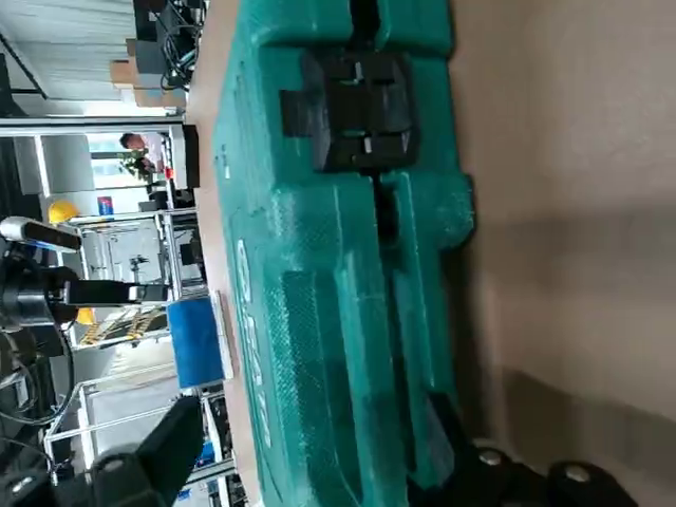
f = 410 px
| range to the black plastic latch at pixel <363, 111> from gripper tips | 0.111 metres. |
